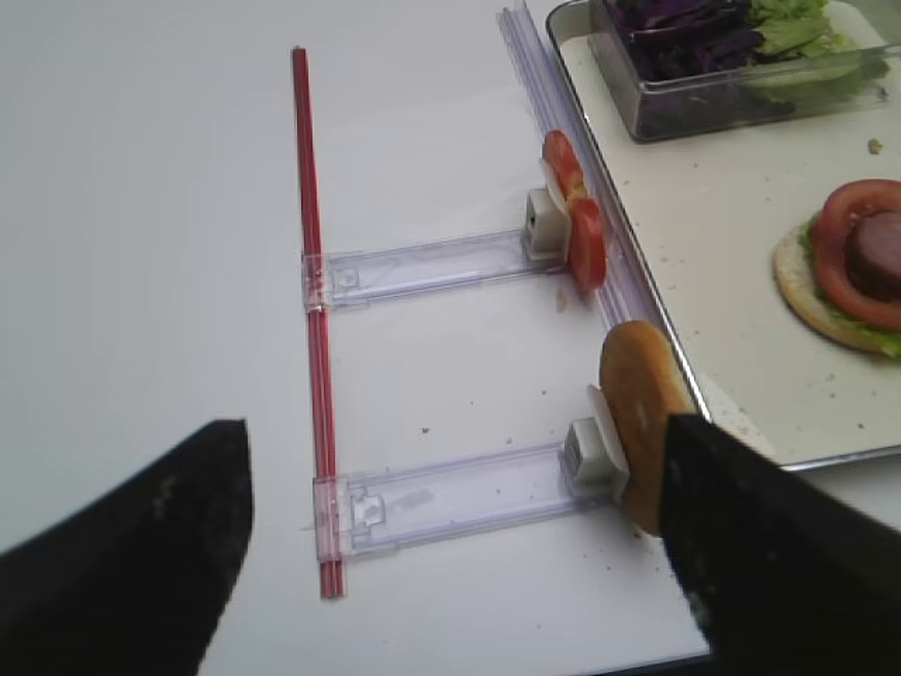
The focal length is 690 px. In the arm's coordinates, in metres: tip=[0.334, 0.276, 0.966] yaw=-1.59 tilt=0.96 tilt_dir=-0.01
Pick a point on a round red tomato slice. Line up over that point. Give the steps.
Round red tomato slice: pixel (855, 200)
Where the gripper would land: (459, 644)
Gap right in the image ~ 0.221 m
Gap up in the image ~ 0.212 m
Image right, in the arm's axes = (cos(yaw), sin(yaw)) = (cos(-1.59), sin(-1.59)) = (-0.019, -1.000)
Image up, in the arm's axes = (-sin(yaw), cos(yaw)) = (1.000, -0.019)
Move = gap right * image right + gap up * image up = 0.221 * (-0.019, -1.000) + 0.212 * (1.000, -0.019) = (0.208, -0.225) m
Goal = tip + move = (0.334, 0.276) + (0.208, -0.225) = (0.542, 0.051) m
Length of the move = sqrt(0.208**2 + (-0.225)**2) = 0.306 m
Lined up already (within 0.02 m)? 0.306 >= 0.02, so no
